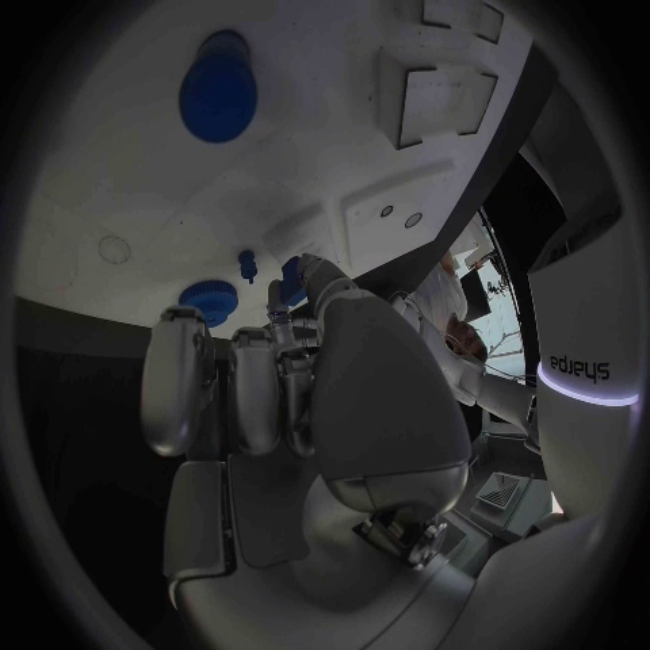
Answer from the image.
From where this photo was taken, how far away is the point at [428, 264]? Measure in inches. 15.6
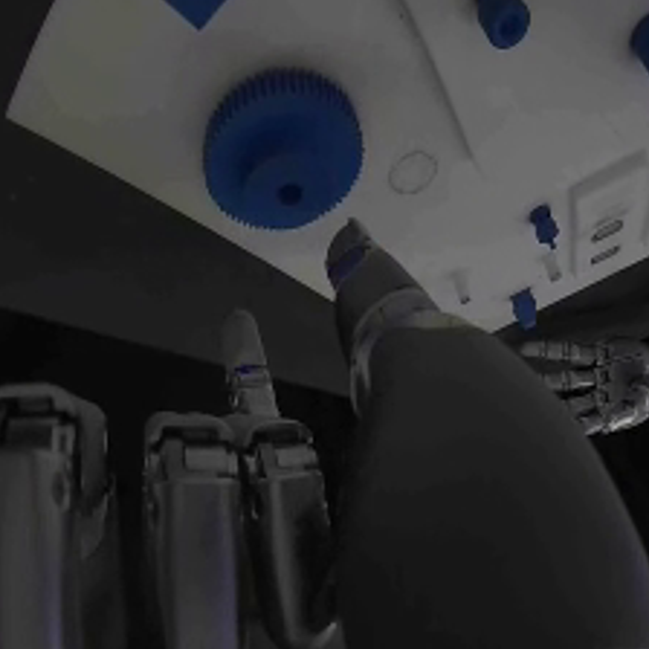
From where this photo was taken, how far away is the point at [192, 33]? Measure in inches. 4.2
